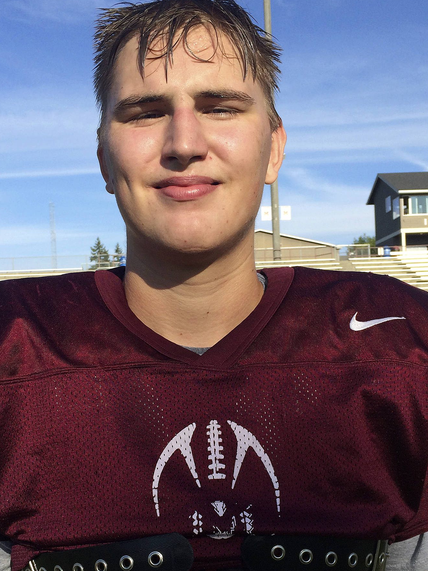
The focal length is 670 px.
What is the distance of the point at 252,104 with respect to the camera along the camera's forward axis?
3.90 ft

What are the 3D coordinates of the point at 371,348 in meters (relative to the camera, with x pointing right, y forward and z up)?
(0.26, 1.11, -0.10)

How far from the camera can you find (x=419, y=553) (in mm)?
1094

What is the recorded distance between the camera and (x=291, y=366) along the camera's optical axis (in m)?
1.07

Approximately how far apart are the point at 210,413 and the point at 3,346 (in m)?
0.36

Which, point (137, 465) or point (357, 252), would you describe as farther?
point (357, 252)

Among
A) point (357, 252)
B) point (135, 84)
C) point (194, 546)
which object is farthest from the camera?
point (357, 252)

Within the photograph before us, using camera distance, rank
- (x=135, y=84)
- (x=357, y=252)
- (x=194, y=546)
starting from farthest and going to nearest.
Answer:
(x=357, y=252) > (x=135, y=84) > (x=194, y=546)

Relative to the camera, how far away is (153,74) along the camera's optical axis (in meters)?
1.15

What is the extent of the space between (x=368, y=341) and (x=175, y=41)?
603 mm

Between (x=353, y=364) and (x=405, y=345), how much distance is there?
101 millimetres

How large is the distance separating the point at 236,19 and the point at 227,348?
24.1 inches

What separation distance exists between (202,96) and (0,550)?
2.66ft

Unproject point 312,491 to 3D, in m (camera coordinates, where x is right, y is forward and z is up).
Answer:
(0.15, 1.00, -0.31)

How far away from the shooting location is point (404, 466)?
3.38 ft

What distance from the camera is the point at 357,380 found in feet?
3.50

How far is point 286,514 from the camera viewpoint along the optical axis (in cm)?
98

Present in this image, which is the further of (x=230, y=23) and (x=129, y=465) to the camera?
(x=230, y=23)

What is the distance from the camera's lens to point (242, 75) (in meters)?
1.20

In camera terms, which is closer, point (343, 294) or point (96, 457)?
point (96, 457)

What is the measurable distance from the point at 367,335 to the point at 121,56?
0.65 metres

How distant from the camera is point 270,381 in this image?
1.05 metres

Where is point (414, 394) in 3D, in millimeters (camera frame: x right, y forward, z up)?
(314, 1052, -172)
